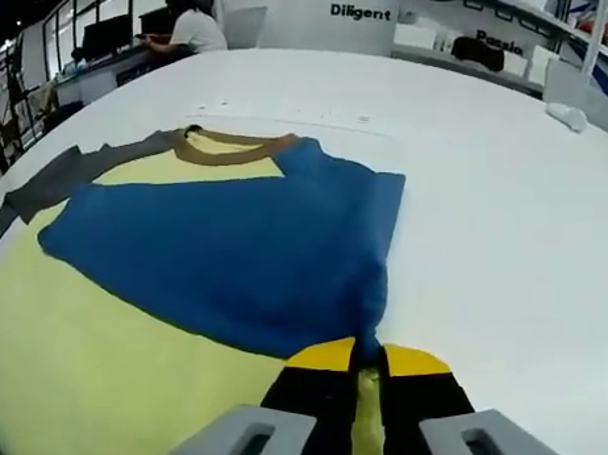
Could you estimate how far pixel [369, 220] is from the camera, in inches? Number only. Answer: 6.4
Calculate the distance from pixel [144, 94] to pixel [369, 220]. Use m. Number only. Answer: 0.571
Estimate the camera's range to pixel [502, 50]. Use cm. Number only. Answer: 118.6
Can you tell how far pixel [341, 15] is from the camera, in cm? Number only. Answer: 184.1
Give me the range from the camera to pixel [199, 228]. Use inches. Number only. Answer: 6.7
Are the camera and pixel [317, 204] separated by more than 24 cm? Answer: no
